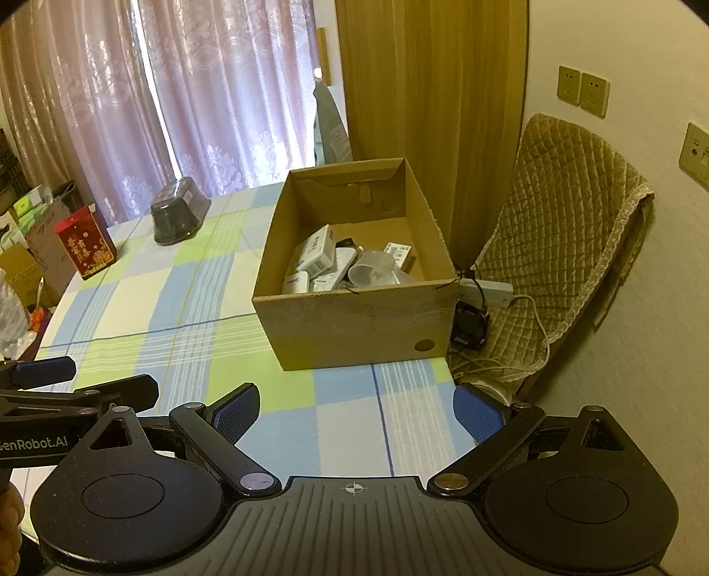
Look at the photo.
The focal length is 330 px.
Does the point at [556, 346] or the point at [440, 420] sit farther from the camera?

point at [556, 346]

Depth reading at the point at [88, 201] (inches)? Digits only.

54.2

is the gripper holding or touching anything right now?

No, the gripper's jaws are open and empty.

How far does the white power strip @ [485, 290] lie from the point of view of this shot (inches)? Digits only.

33.1

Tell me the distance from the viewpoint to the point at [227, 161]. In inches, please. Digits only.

58.6

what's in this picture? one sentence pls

An open cardboard box with white boxes and a clear cup inside sits on a checked tablecloth, with a quilted-cover chair to the right, curtains behind and black gripper parts in the foreground.

